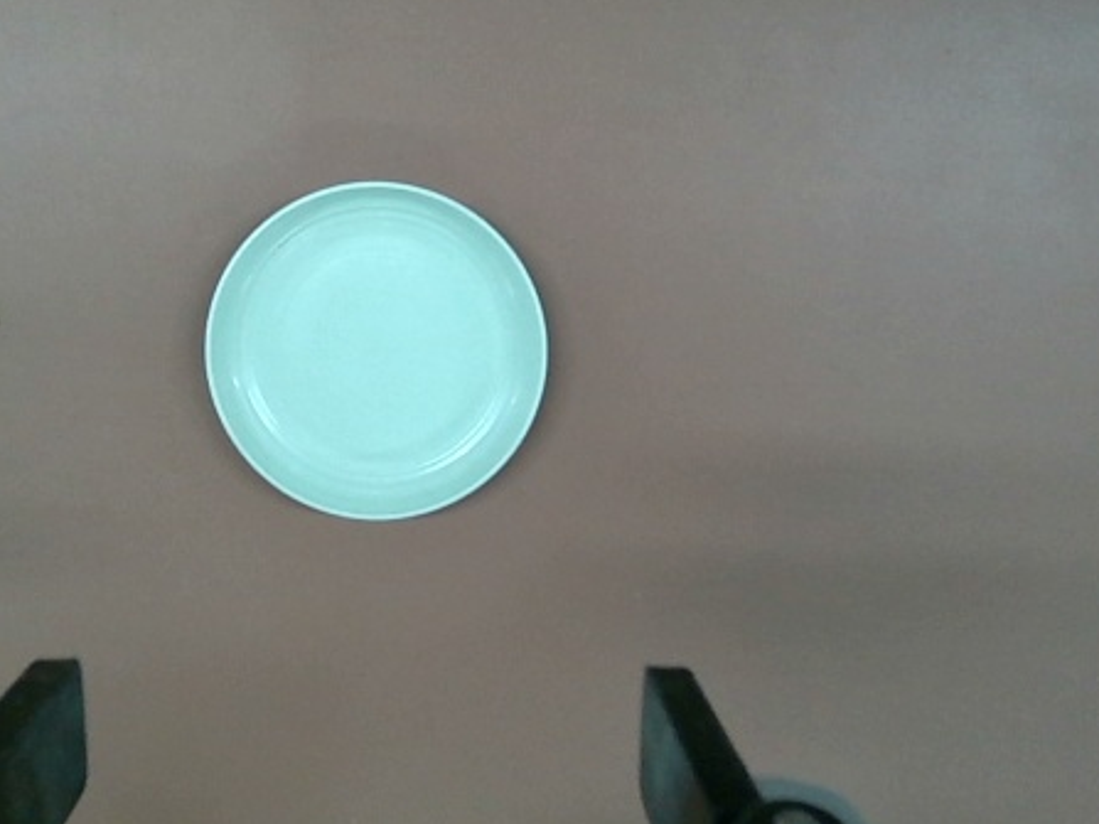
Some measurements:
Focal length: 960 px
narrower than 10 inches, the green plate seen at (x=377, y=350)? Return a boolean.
True
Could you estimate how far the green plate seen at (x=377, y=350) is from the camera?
57.5 centimeters.
